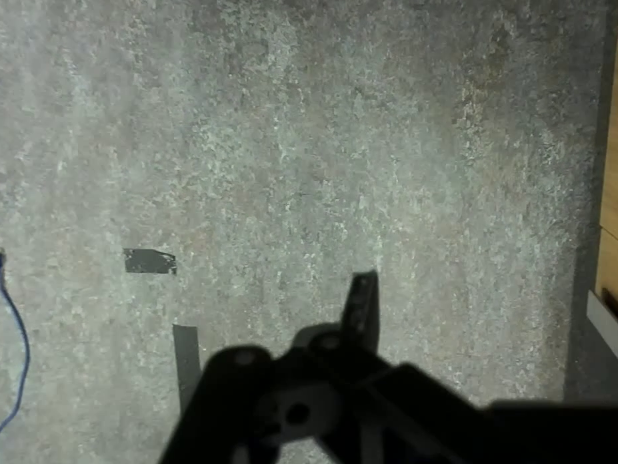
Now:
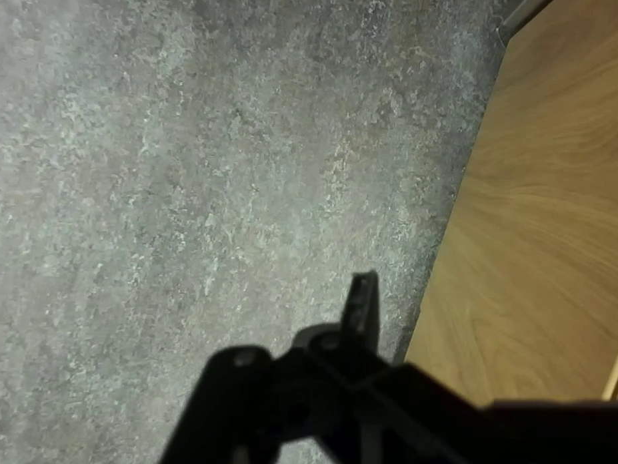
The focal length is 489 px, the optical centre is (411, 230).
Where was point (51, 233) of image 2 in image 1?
[230, 257]
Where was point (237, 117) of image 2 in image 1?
[357, 95]
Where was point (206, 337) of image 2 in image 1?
[391, 310]
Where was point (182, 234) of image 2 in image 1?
[341, 223]
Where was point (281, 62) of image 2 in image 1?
[383, 24]
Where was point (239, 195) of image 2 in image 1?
[382, 170]
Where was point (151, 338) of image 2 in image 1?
hidden
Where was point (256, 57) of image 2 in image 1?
[357, 28]
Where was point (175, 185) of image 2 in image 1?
[321, 179]
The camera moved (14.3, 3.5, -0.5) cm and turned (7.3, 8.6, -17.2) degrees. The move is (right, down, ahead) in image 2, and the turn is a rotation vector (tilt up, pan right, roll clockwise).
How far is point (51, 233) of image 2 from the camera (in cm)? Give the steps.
In image 1: (230, 257)
Lens distortion: small
Corrected for the turn = (230, 257) rotated by (-7.3, -8.6, 17.2) degrees = (130, 252)
Disparity in x = 130 - 51 = 79 px
Pixels from centre = 130 - 411 = -281 px
Depth = (focal length * move right - pixels from centre * move ahead) / disparity = (489 * 14.3 - (-281) * (-0.5)) / 79 = (6992.7 - 140.5) / 79 = 6852.2 / 79 = 86.7 cm
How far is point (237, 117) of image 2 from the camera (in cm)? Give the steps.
In image 1: (357, 95)
Lens distortion: small
Corrected for the turn = (357, 95) rotated by (-7.3, -8.6, 17.2) degrees = (318, 136)
Disparity in x = 318 - 237 = 81 px
Pixels from centre = 318 - 411 = -93 px
Depth = (focal length * move right - pixels from centre * move ahead) / disparity = (489 * 14.3 - (-93) * (-0.5)) / 81 = (6992.7 - 46.5) / 81 = 6946.2 / 81 = 85.8 cm
